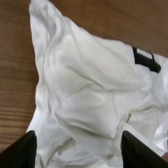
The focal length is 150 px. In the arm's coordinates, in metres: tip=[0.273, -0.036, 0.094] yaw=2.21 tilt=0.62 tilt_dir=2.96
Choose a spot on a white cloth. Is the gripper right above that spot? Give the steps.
White cloth: at (89, 88)
Going straight down, the gripper lands at: (41, 107)
Error right in the picture ≈ 0.068 m
Error up in the picture ≈ 0.022 m
Picture right, in the arm's axes = (cos(yaw), sin(yaw)) = (cos(2.21), sin(2.21)) = (-0.597, 0.803)
Picture up, in the arm's axes = (-sin(yaw), cos(yaw)) = (-0.803, -0.597)
Move = error right × picture right + error up × picture up = 0.068 × (-0.597, 0.803) + 0.022 × (-0.803, -0.597) = (-0.058, 0.041) m
New position = tip + move = (0.273, -0.036) + (-0.058, 0.041) = (0.215, 0.005) m
Length of the move = √((-0.058)² + 0.041²) = 0.071 m
Lined up (within 0.02 m)? 0.071 ≥ 0.02, so no
